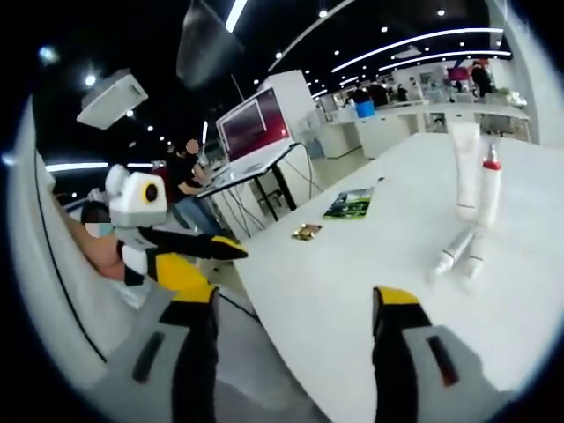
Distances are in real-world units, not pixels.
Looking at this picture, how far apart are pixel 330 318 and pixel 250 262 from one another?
0.26m

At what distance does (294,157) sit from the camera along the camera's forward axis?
2113mm

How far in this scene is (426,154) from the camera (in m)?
0.58

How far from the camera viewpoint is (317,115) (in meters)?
3.79

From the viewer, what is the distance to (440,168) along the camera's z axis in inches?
17.93

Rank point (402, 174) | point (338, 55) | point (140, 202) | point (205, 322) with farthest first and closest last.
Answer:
point (338, 55) → point (402, 174) → point (140, 202) → point (205, 322)

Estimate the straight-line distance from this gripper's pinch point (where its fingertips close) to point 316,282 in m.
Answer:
0.20

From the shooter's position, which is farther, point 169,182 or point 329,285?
point 169,182

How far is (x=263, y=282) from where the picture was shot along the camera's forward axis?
35.2 centimetres

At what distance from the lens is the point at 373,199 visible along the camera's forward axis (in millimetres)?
470

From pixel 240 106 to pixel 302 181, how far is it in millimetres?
1585

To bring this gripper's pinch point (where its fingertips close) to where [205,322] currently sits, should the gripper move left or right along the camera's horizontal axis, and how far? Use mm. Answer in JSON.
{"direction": "left", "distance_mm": 51}

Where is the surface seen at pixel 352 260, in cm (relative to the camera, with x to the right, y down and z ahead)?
(10.5, 9.9, 31.7)

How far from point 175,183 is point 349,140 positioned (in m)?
3.55

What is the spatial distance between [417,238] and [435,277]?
0.323 ft

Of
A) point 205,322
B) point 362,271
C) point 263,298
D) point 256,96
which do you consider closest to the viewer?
point 205,322

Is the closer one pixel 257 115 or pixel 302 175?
pixel 257 115

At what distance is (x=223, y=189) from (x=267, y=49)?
3930 mm

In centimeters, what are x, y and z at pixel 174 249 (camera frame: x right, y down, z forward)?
(-14.9, 5.4, 18.9)

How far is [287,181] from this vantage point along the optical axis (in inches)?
84.53

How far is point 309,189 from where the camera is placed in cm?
229.5

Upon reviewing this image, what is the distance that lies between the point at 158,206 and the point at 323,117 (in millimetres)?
4283

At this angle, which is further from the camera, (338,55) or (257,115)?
(338,55)

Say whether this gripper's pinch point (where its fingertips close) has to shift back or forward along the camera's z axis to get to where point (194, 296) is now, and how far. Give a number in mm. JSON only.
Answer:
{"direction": "back", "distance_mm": 47}

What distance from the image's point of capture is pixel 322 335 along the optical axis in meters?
0.21

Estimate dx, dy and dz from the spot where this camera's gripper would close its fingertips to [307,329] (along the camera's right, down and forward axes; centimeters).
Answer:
(0.8, 12.3, 9.8)

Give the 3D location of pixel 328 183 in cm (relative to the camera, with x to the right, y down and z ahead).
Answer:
(51.9, -34.8, 279.5)
